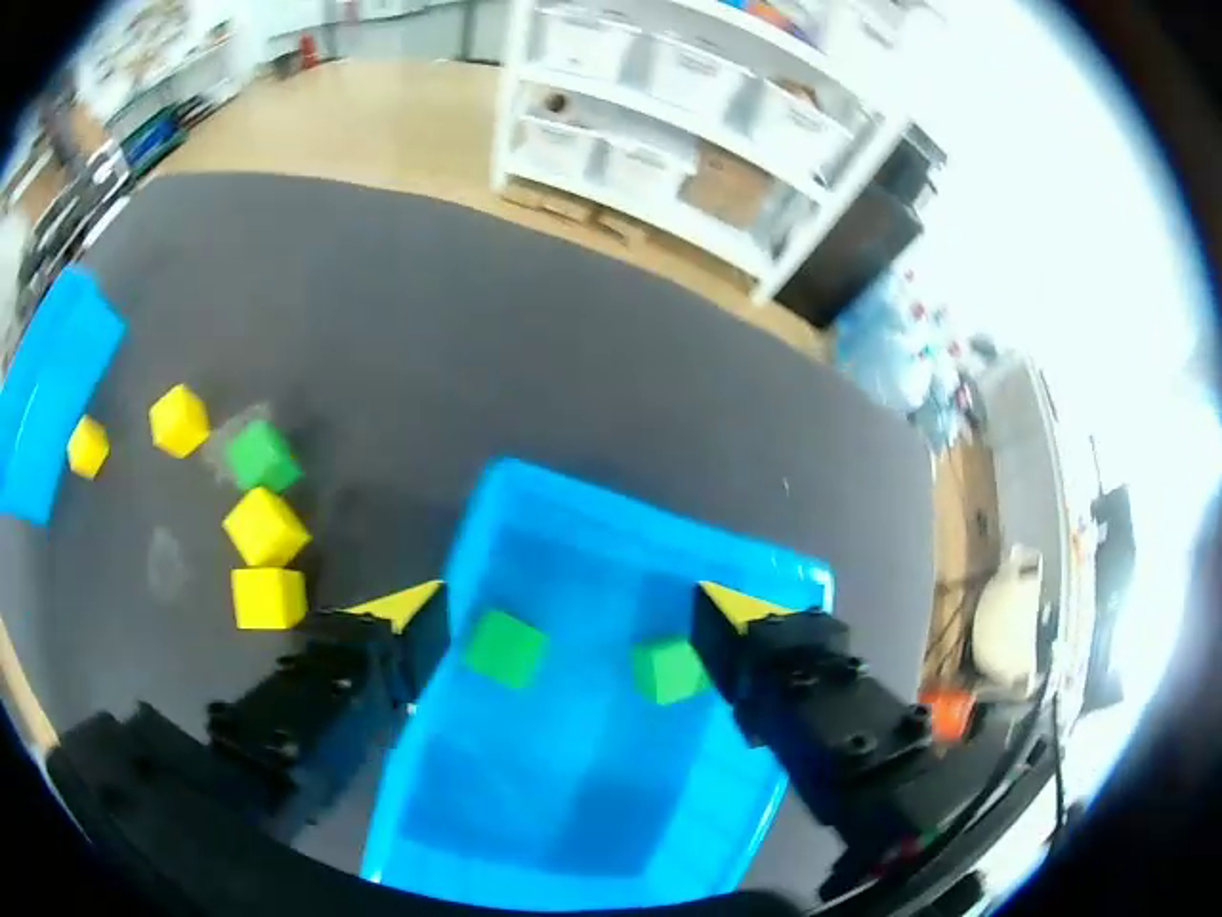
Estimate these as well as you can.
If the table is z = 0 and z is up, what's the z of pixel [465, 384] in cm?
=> About 0.0 cm
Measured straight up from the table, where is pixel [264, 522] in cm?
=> About 3.0 cm
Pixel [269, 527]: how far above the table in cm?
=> About 3.0 cm
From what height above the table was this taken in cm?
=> About 21.6 cm
